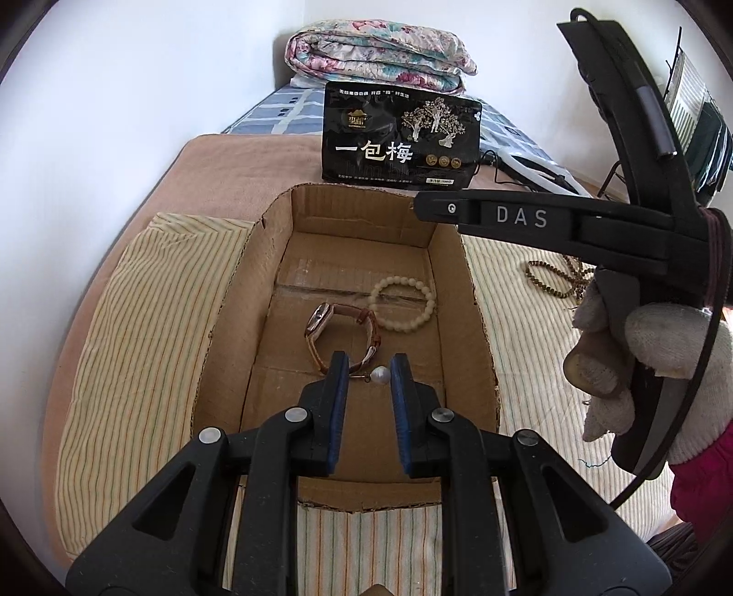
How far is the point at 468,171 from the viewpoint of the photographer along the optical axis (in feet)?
1.28

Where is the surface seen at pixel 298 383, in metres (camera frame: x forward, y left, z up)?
(0.200, 0.052, -0.071)

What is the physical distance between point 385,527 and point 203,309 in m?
0.24

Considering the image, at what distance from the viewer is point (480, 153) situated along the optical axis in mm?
506

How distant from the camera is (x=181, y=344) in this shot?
0.668ft

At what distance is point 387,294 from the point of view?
0.26 m

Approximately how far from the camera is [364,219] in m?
0.29

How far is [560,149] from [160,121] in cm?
217.1

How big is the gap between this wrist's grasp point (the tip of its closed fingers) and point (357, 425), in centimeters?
8.5

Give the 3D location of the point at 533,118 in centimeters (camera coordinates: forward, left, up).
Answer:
(132.5, -105.5, 109.0)

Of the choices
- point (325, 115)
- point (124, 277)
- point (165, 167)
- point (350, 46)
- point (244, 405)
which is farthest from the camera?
point (350, 46)

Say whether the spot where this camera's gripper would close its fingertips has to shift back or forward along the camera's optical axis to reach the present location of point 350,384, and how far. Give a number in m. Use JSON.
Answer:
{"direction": "forward", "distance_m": 0.075}

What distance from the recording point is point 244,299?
0.20 m

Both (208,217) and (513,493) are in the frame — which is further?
(208,217)

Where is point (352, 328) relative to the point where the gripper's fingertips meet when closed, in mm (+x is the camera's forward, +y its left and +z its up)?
(105, 12, 2)

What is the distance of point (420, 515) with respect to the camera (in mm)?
151

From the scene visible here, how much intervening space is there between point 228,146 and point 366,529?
0.58 metres

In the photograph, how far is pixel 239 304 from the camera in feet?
0.62

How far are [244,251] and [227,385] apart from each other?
0.326 ft

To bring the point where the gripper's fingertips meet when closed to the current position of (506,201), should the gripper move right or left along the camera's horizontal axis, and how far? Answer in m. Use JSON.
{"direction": "right", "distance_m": 0.046}

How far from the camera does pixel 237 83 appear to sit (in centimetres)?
55.5

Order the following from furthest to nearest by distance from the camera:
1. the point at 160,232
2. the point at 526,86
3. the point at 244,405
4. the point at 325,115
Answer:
1. the point at 526,86
2. the point at 325,115
3. the point at 160,232
4. the point at 244,405

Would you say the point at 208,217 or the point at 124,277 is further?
the point at 208,217

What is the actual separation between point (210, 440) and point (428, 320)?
0.709ft

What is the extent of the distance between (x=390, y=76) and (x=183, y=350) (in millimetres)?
1115

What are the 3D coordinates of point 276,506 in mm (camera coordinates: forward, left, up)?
(42, 18, -44)

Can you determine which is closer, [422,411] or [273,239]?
[422,411]
